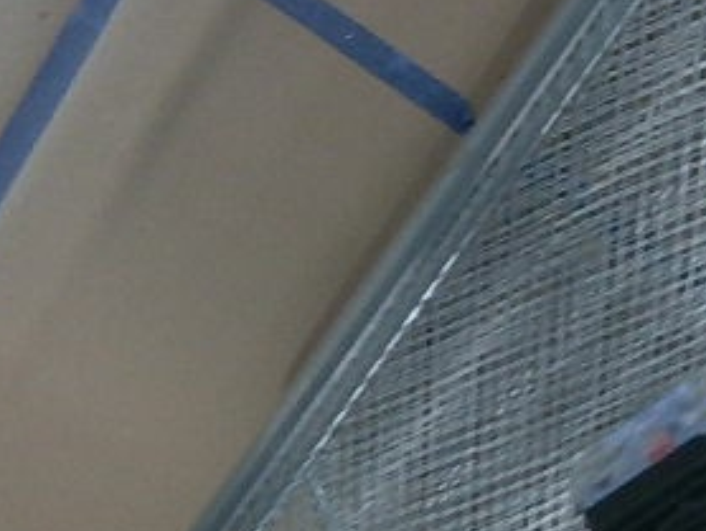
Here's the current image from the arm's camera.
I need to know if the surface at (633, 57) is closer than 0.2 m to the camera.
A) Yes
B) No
B
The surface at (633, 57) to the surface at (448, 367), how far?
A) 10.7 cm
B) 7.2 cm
A
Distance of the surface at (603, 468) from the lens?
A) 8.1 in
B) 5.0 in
A
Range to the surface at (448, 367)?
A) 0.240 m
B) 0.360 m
B
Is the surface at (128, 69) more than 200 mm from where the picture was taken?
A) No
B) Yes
B
